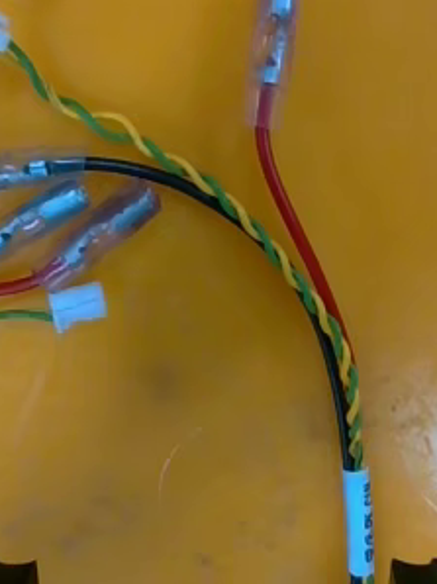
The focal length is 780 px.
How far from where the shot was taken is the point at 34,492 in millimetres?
139

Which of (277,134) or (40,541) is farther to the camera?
(40,541)

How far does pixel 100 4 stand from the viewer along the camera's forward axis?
10.4 centimetres

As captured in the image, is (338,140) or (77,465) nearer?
(338,140)

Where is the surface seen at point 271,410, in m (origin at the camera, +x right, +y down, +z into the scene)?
(0.009, 0.020, 0.134)

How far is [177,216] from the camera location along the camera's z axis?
11.8 centimetres

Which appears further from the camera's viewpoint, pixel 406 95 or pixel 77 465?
pixel 77 465

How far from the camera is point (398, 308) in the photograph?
12.7 centimetres

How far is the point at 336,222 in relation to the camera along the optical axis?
120mm

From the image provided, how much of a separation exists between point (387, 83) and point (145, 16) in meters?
0.036

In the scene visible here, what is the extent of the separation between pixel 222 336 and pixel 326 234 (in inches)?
0.94

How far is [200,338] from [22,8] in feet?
0.189

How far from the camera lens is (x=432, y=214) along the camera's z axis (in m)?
0.121

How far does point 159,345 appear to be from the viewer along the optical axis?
0.128 m

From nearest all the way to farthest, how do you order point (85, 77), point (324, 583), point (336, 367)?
point (85, 77) < point (336, 367) < point (324, 583)

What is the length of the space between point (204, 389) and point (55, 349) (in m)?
0.025

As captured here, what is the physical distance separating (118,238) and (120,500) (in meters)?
0.050

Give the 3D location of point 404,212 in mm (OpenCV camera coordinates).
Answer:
(29, -13, 120)

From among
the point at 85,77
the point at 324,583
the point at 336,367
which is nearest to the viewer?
the point at 85,77

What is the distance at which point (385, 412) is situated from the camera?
0.136 meters

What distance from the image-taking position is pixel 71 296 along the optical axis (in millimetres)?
120

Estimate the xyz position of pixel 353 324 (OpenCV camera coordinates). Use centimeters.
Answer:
(2.2, 0.5, 12.8)

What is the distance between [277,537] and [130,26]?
0.094 metres
